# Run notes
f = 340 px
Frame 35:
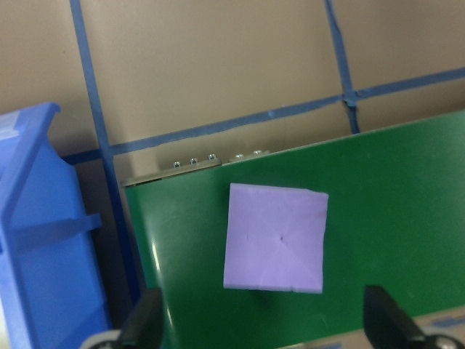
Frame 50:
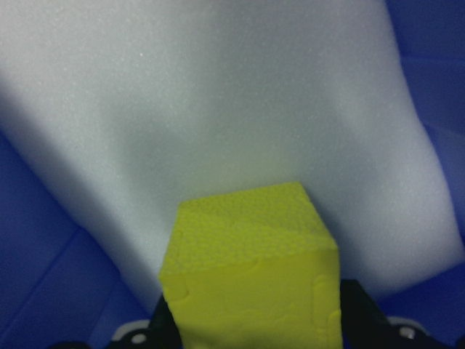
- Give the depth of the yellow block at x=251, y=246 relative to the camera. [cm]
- About 11.4 cm from the camera.
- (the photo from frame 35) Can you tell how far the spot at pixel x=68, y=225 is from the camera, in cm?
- That's 28.0 cm.
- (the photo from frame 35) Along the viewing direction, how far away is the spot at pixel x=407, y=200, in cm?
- Approximately 25.6 cm.
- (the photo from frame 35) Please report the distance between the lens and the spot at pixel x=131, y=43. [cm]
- Its depth is about 33.2 cm.
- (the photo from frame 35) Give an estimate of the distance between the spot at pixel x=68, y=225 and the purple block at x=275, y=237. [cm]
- Around 17.2 cm.
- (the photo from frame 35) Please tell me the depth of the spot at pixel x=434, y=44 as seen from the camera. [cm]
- The camera is 32.2 cm from the spot at pixel x=434, y=44.
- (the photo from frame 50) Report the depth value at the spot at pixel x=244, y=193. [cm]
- Its depth is about 15.8 cm.
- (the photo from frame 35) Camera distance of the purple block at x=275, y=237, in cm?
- I'd estimate 24.4 cm.
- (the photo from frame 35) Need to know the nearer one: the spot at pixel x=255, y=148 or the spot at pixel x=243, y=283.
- The spot at pixel x=243, y=283, by the look of it.
